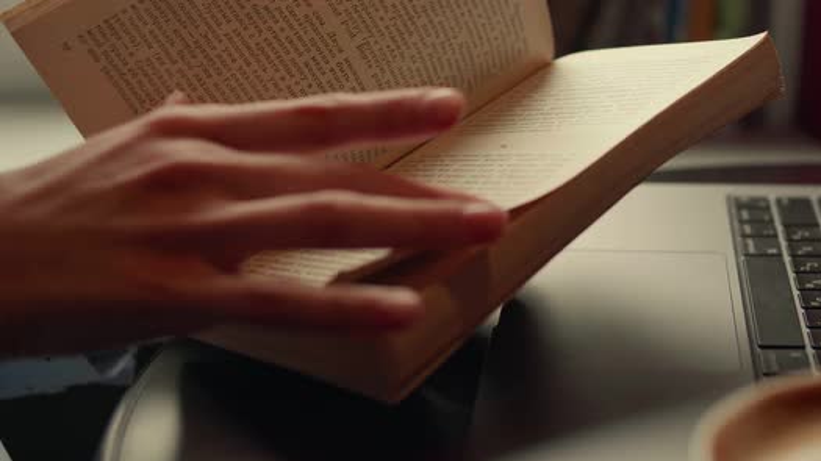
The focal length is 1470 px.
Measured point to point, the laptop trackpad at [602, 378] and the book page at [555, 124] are 10.3 cm apart.
